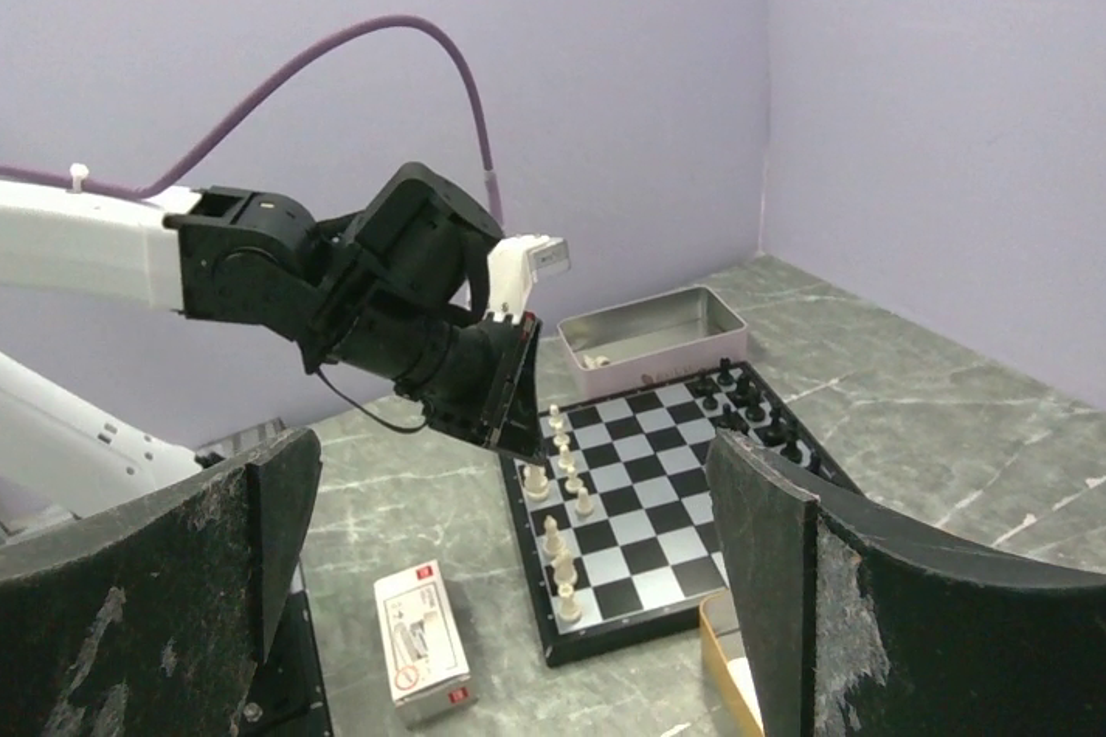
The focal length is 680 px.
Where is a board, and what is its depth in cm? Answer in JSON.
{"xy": [647, 551], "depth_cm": 53.4}
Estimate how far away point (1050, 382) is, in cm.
64.2
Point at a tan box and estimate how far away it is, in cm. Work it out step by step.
Pixel: (432, 689)
Edge pixels: (385, 654), (458, 632)
Apparent span = sqrt((458 - 385)^2 + (654 - 632)^2) = 76 px
Physical span ≈ 5.3 cm
Distance from the camera = focal length * physical span / apparent span = 680 * 5.3 / 76 = 47.4 cm
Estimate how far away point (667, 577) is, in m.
0.51
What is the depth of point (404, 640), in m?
0.48
